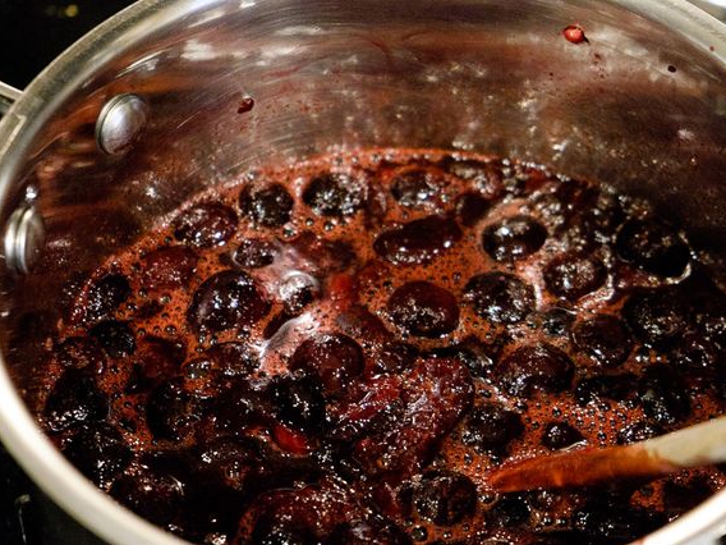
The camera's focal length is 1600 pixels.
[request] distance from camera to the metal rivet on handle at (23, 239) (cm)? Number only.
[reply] 35.1
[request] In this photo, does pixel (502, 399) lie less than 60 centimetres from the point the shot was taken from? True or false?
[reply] true
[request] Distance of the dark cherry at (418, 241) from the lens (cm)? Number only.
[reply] 40.8
